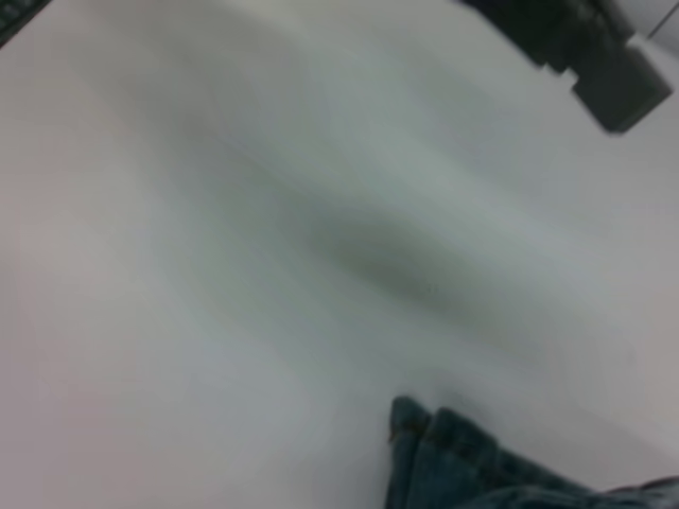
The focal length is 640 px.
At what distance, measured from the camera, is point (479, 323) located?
0.32m

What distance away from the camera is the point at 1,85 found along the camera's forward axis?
0.30 meters

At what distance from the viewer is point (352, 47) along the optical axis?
41.3cm

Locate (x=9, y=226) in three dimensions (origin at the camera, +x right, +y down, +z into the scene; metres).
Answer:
(-0.138, -0.012, 0.266)

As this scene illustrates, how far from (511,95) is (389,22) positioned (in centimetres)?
9.8

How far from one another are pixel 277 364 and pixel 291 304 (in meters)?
0.03

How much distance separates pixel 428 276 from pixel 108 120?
0.17 metres

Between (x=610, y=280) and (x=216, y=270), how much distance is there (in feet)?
0.76

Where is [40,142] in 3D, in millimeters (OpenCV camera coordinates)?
(-138, -51, 293)

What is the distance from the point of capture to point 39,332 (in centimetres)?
24.7

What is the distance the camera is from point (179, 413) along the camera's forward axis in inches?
9.79

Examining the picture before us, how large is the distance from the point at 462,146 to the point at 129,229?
0.21m

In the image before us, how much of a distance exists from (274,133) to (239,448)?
17.1 centimetres

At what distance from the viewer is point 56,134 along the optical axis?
0.978 feet

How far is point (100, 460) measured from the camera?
0.23m

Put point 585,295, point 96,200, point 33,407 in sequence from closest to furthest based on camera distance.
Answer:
point 33,407
point 96,200
point 585,295

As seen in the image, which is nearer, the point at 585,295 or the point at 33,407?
the point at 33,407

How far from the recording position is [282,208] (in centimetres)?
32.1

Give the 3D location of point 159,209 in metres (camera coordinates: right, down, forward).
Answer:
(-0.086, -0.021, 0.296)

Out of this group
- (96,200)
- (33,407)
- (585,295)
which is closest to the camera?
(33,407)

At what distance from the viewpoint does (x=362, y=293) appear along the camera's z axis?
12.18 inches
